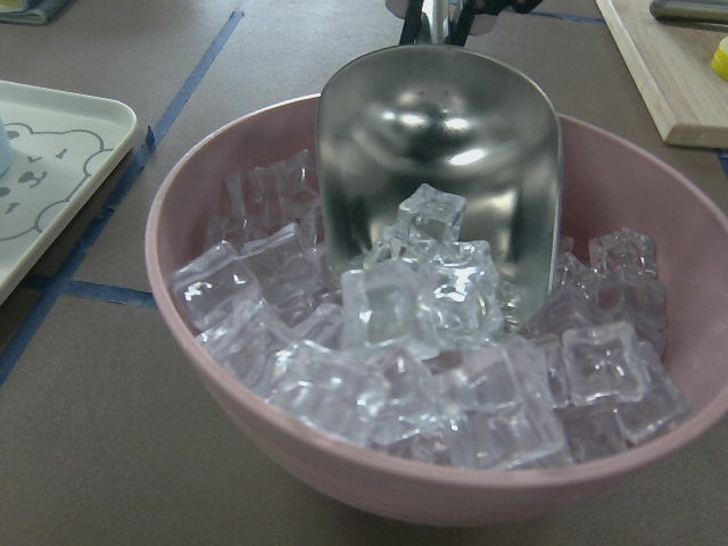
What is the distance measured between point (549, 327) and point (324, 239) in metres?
0.090

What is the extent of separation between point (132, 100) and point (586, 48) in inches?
15.09

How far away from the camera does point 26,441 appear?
0.224 meters

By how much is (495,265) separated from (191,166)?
4.79 inches

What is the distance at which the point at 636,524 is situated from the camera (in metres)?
0.216

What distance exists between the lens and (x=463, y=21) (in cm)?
23.8

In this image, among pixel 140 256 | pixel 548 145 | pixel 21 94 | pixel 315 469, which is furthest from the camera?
pixel 21 94

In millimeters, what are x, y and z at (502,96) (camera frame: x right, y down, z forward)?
(58, -76, 222)

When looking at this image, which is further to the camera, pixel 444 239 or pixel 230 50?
pixel 230 50

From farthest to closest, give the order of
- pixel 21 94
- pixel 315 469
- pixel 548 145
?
pixel 21 94, pixel 548 145, pixel 315 469

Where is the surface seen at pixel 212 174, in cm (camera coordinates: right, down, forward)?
(-5.9, -3.9, 20.5)

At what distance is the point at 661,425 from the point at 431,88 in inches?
6.08

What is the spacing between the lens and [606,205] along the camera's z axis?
0.764 feet

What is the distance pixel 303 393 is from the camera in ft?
0.487

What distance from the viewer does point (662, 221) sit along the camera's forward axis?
0.699ft

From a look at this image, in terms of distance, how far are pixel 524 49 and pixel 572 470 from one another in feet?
1.397

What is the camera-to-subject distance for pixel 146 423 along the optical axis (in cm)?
23.2

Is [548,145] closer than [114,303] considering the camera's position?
Yes

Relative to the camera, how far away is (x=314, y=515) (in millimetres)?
212

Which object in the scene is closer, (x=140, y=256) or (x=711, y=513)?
(x=711, y=513)

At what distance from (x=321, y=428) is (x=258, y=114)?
0.136 meters

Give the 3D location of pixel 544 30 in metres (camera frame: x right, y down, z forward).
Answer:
(0.166, -0.227, 0.488)

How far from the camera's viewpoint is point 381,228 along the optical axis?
207mm
